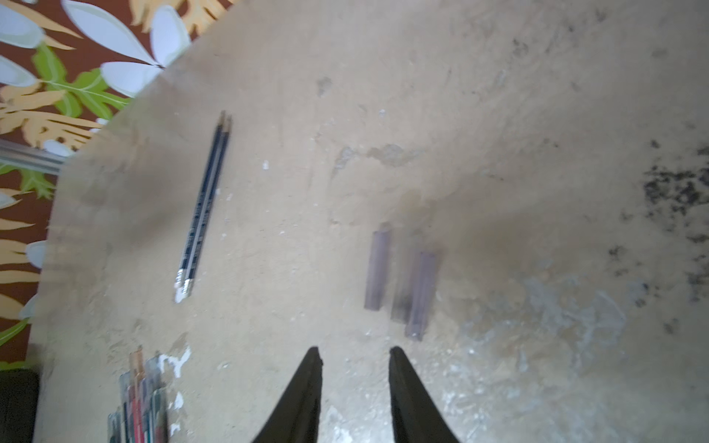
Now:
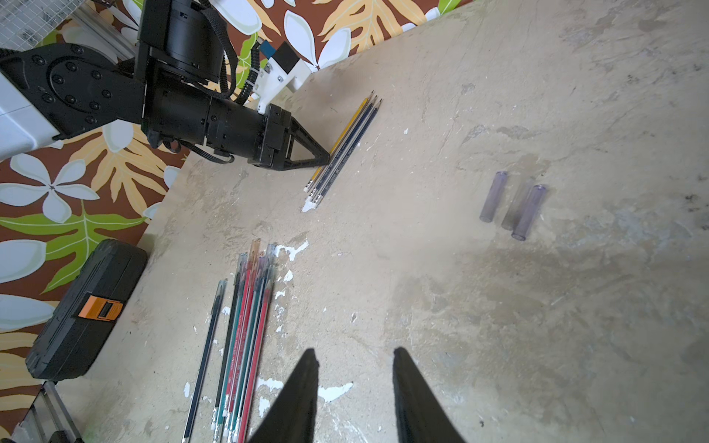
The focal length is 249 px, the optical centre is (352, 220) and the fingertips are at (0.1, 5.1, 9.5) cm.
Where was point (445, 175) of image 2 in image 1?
[319, 234]
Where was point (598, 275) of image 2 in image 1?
[515, 389]
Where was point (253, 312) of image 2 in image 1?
out of view
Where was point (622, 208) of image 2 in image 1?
[532, 275]
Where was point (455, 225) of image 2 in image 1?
[341, 314]
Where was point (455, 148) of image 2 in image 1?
[324, 189]
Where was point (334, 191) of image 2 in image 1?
[203, 268]
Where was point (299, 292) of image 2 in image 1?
[194, 424]
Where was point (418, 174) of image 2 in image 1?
[290, 234]
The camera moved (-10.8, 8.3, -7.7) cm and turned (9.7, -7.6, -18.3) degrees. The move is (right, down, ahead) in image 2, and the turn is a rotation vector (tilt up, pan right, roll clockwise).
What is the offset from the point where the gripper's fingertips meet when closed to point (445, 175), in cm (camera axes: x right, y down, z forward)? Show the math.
In image 1: (319, 234)
Lens distortion: small
Without the rotation = (319, 234) rotated by (-9.7, 7.6, 18.3) degrees = (342, 270)
Disparity in x = 342 - 445 = -103 px
Pixels from centre = 342 - 352 = -10 px
Depth = (focal length * move right - pixels from centre * move ahead) / disparity = (249 * (-10.8) - (-10) * (-7.7)) / (-103) = (-2689.2 - 77) / (-103) = -2766.2 / (-103) = 26.9 cm
Right of the camera ~ 10.0 cm
Down from the camera ~ -4.5 cm
Offset = (right, down, depth) - fingertips = (10.0, -4.5, 26.9) - (0.1, 5.1, 9.5) = (9.9, -9.6, 17.4) cm
Between the fingers? no
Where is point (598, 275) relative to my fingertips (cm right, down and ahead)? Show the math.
In image 1: (515, 389)
Lens distortion: small
Without the rotation = (515, 389) rotated by (-9.7, 7.6, 18.3) degrees = (512, 546)
Disparity in y = 546 - 275 = 271 px
Pixels from centre = 546 - 220 = 326 px
Depth = (focal length * move down - pixels from centre * move ahead) / disparity = (249 * 8.3 - 326 * (-7.7)) / 271 = (2066.7 - (-2510.2)) / 271 = 4576.9 / 271 = 16.9 cm
Right of the camera ~ 16.7 cm
Down from the camera ~ 3.5 cm
Offset = (right, down, depth) - fingertips = (16.7, 3.5, 16.9) - (0.1, 5.1, 9.5) = (16.6, -1.6, 7.4) cm
Between the fingers? no
